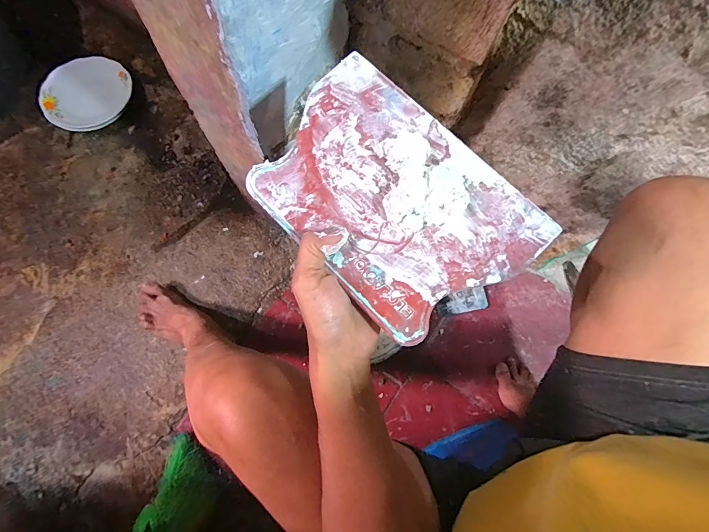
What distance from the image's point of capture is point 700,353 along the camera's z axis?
1.227 ft

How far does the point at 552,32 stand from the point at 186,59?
38.1 cm

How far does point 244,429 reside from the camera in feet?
0.89

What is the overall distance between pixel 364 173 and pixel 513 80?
29.5cm

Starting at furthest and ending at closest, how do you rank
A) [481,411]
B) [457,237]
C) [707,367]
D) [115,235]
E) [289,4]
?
[115,235] > [481,411] > [707,367] > [289,4] > [457,237]

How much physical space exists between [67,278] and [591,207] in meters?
0.97

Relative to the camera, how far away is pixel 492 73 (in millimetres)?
450

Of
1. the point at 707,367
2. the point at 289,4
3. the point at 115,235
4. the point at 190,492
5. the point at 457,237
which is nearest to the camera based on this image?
the point at 457,237

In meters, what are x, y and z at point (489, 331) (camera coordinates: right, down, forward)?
(0.263, 0.129, 0.723)

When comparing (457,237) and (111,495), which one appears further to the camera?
(111,495)

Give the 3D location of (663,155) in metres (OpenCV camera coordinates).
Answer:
(0.347, -0.124, 0.420)

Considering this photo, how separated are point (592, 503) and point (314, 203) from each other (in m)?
0.29

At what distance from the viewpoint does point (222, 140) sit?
515mm

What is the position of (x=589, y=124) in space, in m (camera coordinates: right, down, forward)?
(0.276, -0.167, 0.436)

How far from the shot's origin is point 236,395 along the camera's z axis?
277mm

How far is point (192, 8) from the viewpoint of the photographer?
0.29 metres

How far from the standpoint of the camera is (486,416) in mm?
679

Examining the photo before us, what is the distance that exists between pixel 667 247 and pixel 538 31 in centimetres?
26.1

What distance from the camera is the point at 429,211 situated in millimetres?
263

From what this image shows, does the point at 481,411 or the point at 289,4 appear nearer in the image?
the point at 289,4

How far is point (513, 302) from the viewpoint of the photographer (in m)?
0.74

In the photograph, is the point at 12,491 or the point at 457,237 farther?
the point at 12,491

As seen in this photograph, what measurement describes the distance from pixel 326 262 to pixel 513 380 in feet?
1.83
